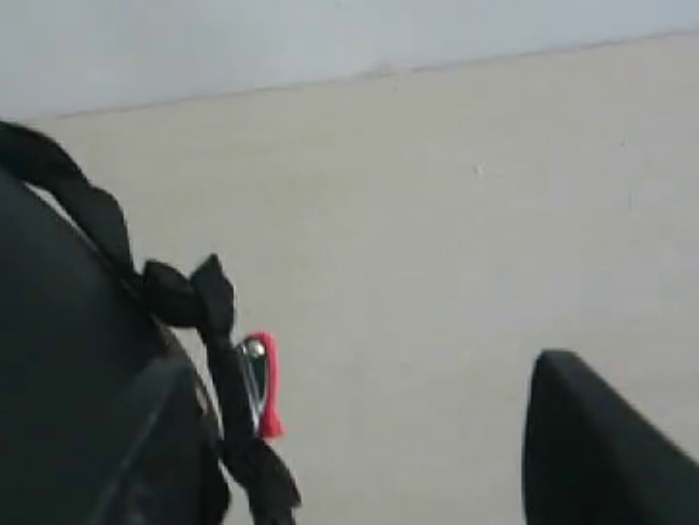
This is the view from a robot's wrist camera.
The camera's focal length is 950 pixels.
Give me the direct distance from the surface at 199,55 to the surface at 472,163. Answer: 21.8 cm.
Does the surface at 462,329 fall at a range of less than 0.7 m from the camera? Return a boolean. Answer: True
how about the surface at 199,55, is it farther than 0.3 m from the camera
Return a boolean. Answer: True
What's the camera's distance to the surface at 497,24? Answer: 61.6 cm.
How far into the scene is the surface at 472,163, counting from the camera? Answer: 61.6 cm.
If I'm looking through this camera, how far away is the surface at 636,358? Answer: 50.6 cm.
